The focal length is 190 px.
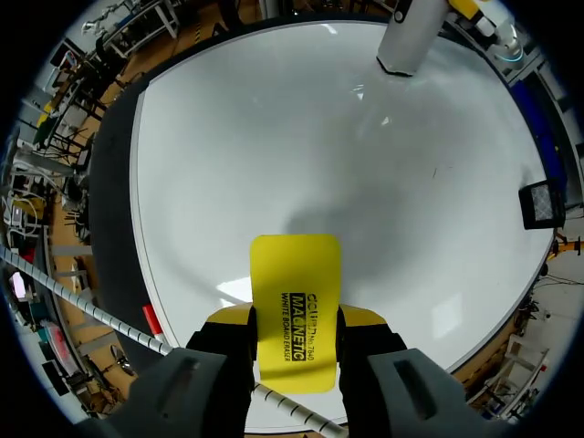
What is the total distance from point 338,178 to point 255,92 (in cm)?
13.7

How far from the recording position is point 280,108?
0.570 feet

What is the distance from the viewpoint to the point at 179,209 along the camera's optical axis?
0.556ft

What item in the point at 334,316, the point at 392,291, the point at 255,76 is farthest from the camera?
the point at 255,76

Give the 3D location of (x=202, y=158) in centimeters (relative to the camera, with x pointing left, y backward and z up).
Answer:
(9.7, -17.3, 6.7)

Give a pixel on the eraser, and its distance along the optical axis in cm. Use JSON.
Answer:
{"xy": [294, 311], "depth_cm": 9.5}

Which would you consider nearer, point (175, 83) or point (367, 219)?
point (367, 219)

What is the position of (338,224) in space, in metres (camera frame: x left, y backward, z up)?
(-0.036, -0.162, -0.001)

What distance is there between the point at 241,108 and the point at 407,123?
0.603 ft

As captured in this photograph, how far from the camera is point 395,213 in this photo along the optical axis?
0.16 metres

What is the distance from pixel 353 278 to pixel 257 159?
0.14m

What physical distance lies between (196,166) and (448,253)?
27.8cm

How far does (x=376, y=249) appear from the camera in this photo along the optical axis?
159 mm

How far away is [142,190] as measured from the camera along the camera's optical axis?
17.4 centimetres

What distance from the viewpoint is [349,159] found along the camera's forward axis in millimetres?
166

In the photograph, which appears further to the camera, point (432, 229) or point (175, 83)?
point (175, 83)

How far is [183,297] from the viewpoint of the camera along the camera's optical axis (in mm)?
162

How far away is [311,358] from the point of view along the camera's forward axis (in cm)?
9.0
